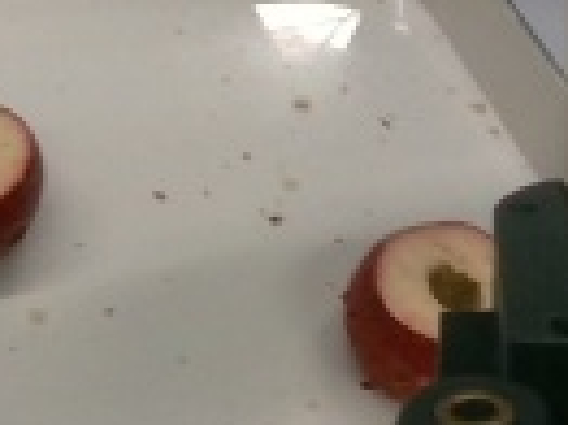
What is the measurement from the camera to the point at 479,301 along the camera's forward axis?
0.153 meters

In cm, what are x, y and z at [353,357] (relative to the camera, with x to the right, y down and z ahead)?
(1.2, 2.5, 16.3)

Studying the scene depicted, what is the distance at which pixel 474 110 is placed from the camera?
0.210m

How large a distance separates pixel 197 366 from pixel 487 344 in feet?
0.270

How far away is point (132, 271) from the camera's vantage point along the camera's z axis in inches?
6.58

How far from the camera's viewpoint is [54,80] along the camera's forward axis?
0.193 meters

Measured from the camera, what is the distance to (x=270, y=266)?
0.172 m

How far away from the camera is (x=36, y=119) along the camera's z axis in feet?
0.607

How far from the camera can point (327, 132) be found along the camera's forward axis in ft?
0.646

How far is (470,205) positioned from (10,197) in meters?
0.087

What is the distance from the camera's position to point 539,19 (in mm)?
245

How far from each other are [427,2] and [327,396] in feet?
0.371

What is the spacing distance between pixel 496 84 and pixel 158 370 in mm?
103

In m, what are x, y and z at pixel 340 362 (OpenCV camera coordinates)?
(0.010, 0.025, 0.162)

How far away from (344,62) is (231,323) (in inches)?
2.93

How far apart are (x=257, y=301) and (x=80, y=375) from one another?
0.031m

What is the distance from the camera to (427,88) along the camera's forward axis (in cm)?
21.2

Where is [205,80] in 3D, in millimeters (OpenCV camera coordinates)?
(-15, -27, 200)
